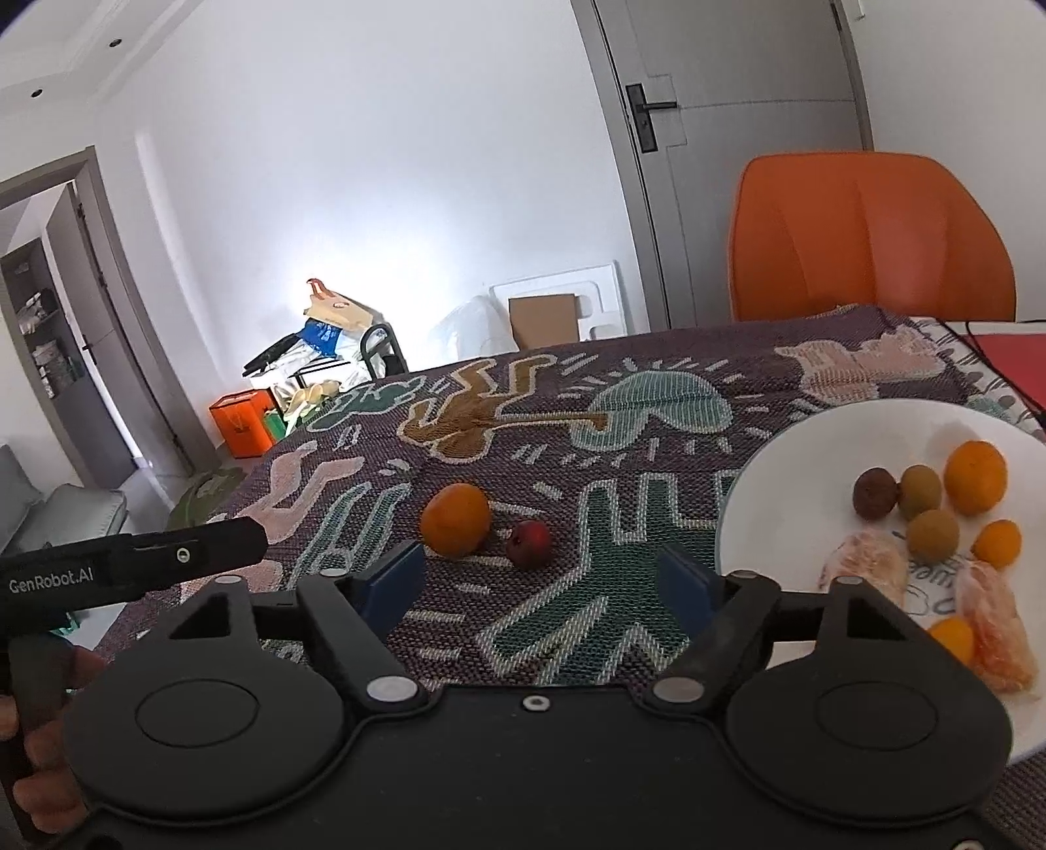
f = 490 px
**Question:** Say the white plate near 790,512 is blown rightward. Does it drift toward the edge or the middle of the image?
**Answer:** the edge

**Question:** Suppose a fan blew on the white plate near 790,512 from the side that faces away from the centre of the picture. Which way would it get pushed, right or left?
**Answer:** left

